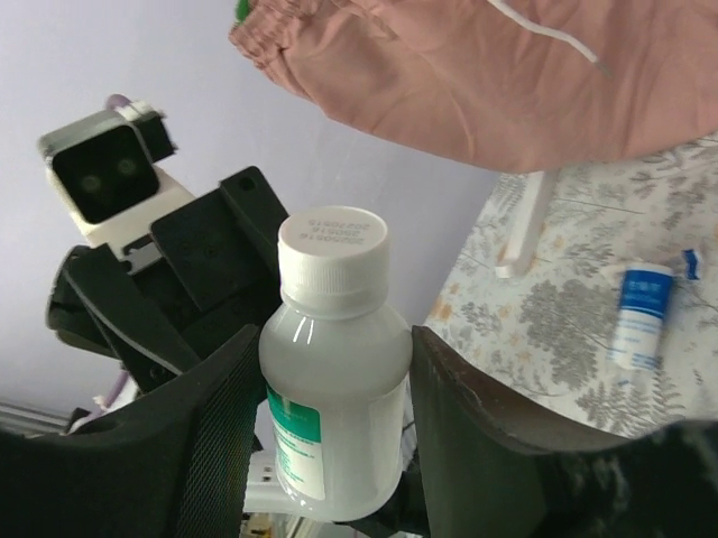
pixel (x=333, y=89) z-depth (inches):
17.5
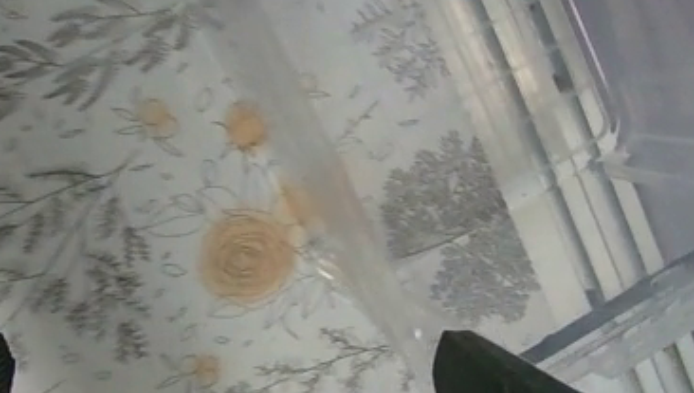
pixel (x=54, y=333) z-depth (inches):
12.7
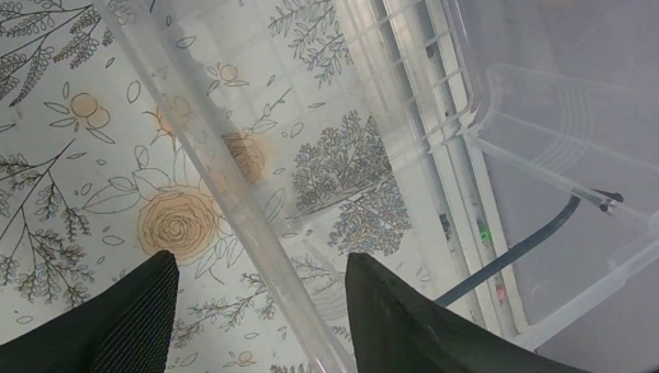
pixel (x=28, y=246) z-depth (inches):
9.1
